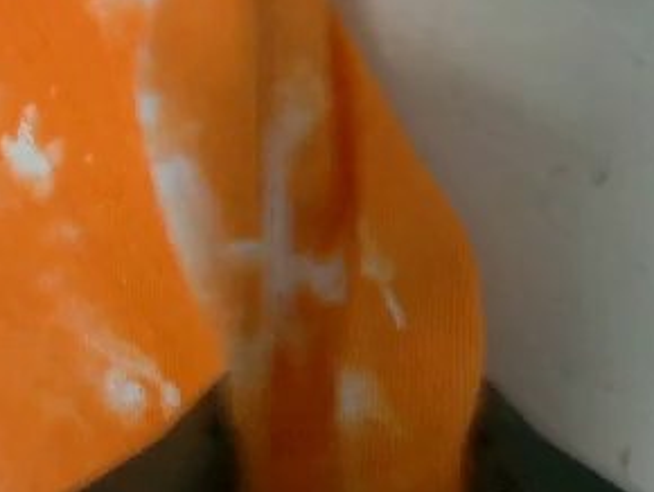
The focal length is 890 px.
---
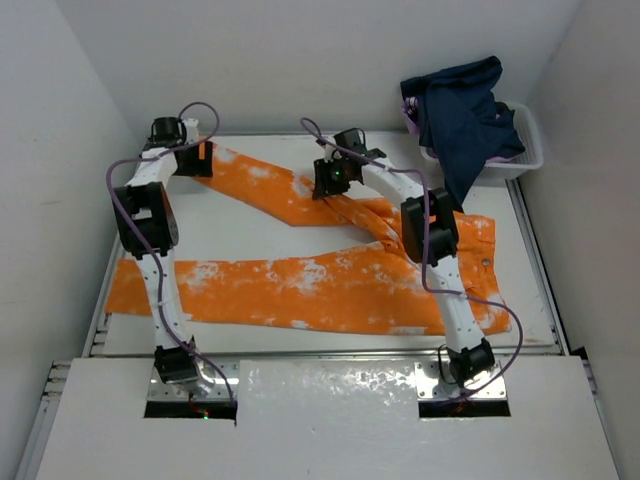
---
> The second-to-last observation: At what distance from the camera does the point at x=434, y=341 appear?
12.6 centimeters.
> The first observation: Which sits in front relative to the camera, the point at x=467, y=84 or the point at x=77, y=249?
The point at x=467, y=84.
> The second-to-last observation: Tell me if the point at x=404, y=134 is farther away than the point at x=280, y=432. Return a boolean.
True
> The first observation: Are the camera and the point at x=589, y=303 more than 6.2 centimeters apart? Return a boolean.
True
